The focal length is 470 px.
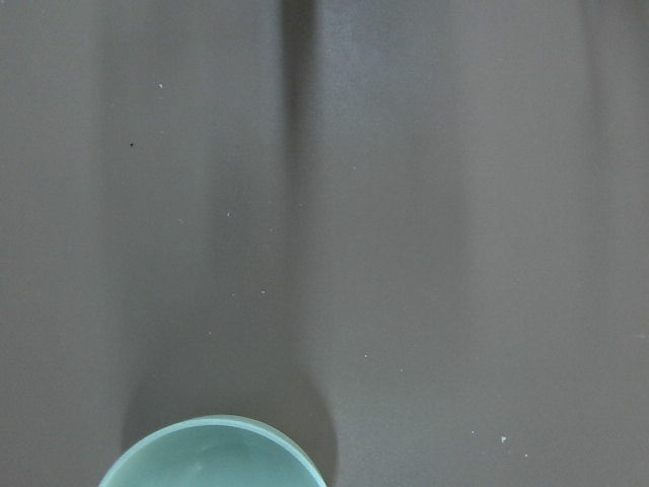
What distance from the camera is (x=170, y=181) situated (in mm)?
306

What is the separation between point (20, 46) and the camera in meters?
0.31

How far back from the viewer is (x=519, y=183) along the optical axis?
0.998 feet

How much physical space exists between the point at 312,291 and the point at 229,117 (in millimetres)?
126

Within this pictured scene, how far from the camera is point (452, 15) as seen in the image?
310 mm

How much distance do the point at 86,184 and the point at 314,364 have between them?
0.621 feet

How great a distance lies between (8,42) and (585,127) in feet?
1.27

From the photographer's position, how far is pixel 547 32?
0.31 m

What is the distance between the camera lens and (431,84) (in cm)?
30.8

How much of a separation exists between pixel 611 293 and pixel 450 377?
0.12 meters

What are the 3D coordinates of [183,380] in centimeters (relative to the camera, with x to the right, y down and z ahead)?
(-9.1, 8.9, 30.0)

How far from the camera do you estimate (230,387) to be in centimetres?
29.9

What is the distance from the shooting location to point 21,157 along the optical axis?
1.008 feet

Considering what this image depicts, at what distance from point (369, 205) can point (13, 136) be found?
9.40 inches

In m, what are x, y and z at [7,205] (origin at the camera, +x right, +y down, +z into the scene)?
(-0.208, -0.024, 0.306)

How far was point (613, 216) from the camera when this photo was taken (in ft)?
0.99

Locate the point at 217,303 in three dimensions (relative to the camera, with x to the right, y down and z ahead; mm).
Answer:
(-70, 40, 302)

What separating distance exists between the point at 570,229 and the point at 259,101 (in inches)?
8.61
